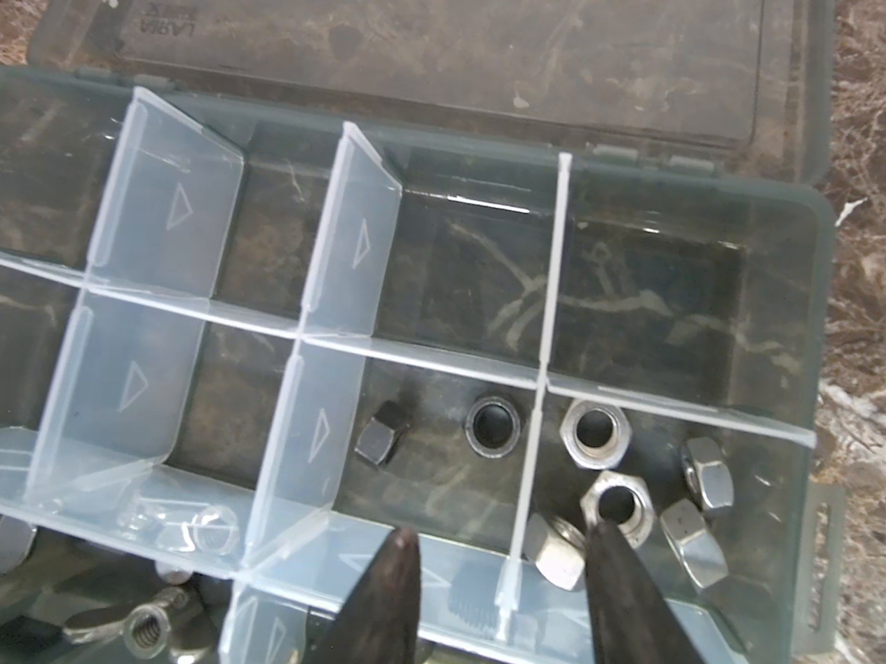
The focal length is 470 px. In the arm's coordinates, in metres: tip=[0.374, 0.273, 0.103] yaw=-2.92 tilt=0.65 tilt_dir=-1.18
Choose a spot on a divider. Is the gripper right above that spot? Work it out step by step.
Divider: pixel (532, 447)
Where the gripper would land: (515, 506)
Offset right in the picture ≈ 0.005 m
Offset up in the picture ≈ 0.014 m
Picture right, in the arm's axes = (cos(yaw), sin(yaw)) = (cos(-2.92), sin(-2.92)) = (-0.976, -0.220)
Picture up, in the arm's axes = (-sin(yaw), cos(yaw)) = (0.220, -0.976)
Move = offset right * picture right + offset up * picture up = 0.005 * (-0.976, -0.220) + 0.014 * (0.220, -0.976) = (-0.002, -0.015) m
Goal = tip + move = (0.374, 0.273) + (-0.002, -0.015) = (0.372, 0.258) m
Length of the move = sqrt((-0.002)^2 + (-0.015)^2) = 0.015 m
Lined up (within 0.02 m)? 0.015 < 0.02, so yes
